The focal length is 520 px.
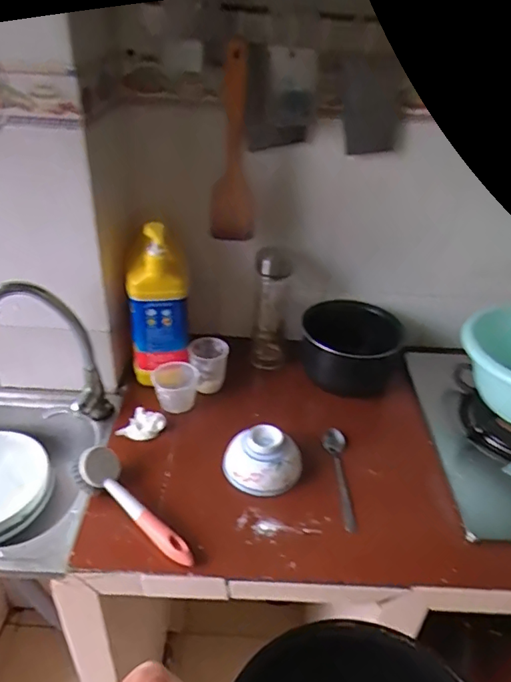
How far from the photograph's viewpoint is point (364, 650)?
0.343 metres

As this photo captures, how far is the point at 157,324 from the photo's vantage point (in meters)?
0.823

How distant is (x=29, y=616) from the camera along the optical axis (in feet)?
4.424

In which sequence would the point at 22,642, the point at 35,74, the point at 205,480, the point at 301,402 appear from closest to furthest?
the point at 35,74
the point at 205,480
the point at 301,402
the point at 22,642

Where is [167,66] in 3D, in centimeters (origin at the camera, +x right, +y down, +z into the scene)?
(-12.7, -39.6, 75.4)

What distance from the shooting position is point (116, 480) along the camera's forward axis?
0.701m

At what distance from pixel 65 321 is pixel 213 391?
0.872 ft

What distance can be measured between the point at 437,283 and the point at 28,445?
2.522 feet

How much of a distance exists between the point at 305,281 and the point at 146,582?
514 millimetres

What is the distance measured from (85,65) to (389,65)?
41.6 cm

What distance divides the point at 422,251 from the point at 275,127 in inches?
13.84

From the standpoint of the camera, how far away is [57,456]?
89.0cm

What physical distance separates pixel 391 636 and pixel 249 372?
0.636 meters

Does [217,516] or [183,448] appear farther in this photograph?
[183,448]

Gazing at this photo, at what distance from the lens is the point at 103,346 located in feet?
2.763

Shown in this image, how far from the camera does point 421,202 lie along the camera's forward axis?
88.4cm

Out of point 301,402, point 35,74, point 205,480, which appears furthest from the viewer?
point 301,402

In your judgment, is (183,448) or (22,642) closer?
(183,448)

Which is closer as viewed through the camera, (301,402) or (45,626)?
(301,402)

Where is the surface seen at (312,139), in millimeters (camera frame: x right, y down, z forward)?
(87, -307, 797)

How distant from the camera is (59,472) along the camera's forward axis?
0.896 m

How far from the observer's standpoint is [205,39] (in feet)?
2.250

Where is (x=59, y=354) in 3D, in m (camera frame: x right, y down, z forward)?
(-0.338, 0.022, 0.899)
